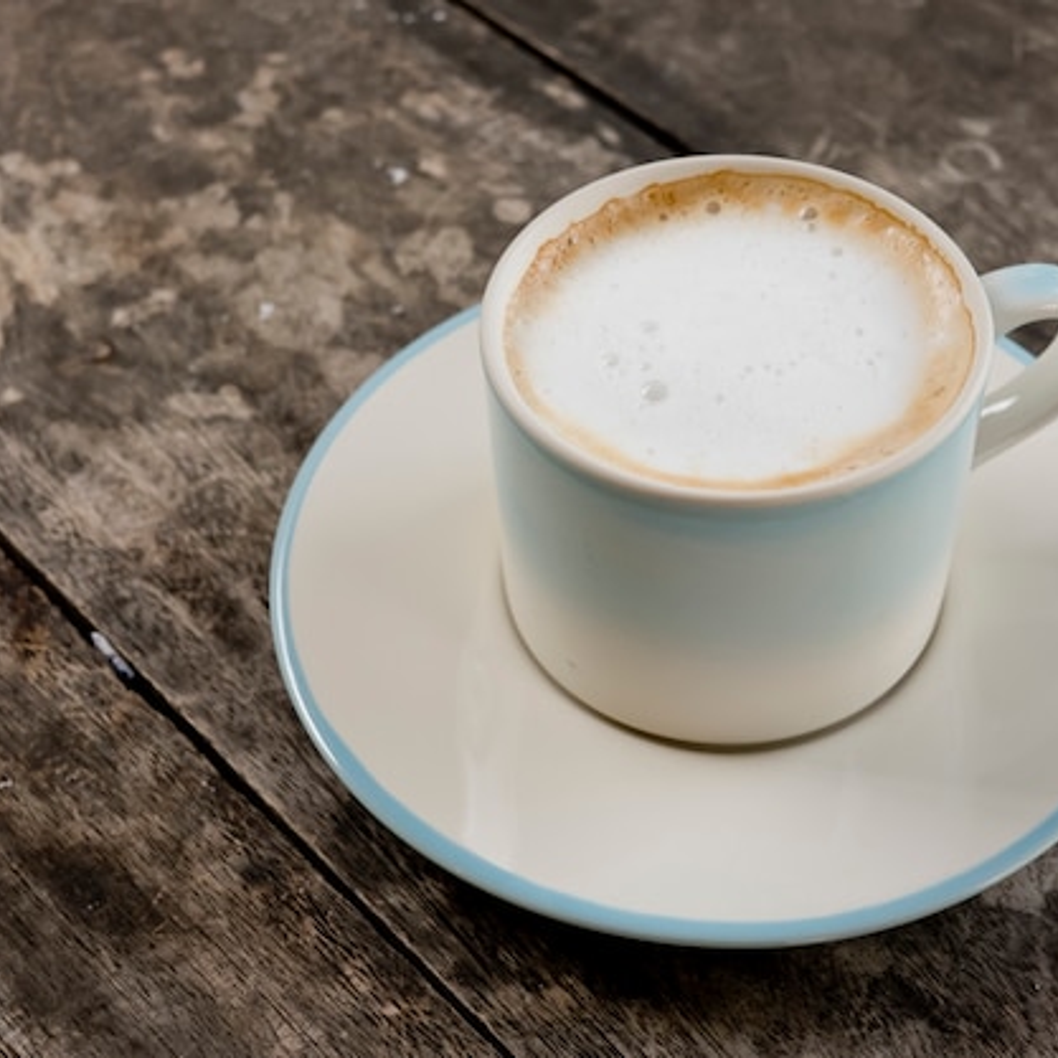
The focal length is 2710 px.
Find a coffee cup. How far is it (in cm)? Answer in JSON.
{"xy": [749, 435], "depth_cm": 40.6}
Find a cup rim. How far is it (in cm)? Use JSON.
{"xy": [688, 490], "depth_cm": 39.1}
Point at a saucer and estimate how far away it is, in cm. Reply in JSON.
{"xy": [714, 813], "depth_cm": 42.0}
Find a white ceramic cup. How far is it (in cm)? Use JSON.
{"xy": [775, 551], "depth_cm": 39.9}
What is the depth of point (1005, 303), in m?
0.420
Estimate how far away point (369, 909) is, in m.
0.435
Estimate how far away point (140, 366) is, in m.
0.527
